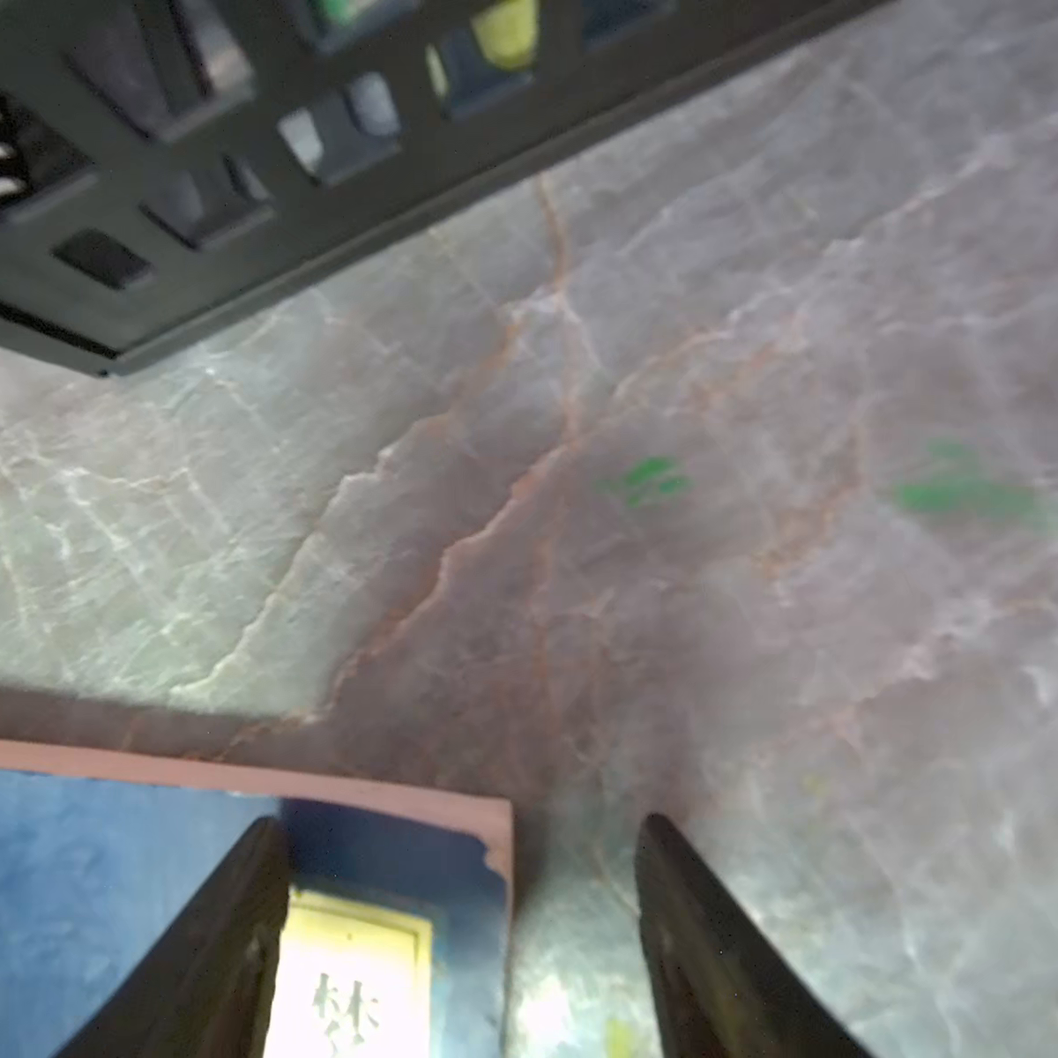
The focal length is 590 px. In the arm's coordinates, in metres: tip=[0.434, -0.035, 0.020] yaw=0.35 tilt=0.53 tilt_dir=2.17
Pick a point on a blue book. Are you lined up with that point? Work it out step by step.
Blue book: pixel (2, 868)
Where the gripper would land: (462, 862)
Gap right in the picture ≈ -0.082 m
Gap up in the picture ≈ -0.005 m
Picture right, in the arm's axes = (cos(yaw), sin(yaw)) = (cos(0.35), sin(0.35)) = (0.939, 0.343)
Picture up, in the arm's axes = (-sin(yaw), cos(yaw)) = (-0.343, 0.939)
Move = gap right × picture right + gap up × picture up = -0.082 × (0.939, 0.343) + (-0.005) × (-0.343, 0.939) = (-0.075, -0.033) m
Goal = tip + move = (0.434, -0.035) + (-0.075, -0.033) = (0.359, -0.068) m
Distance to move = √((-0.075)² + (-0.033)²) = 0.082 m
Lined up (within 0.02 m)? 0.082 ≥ 0.02, so no
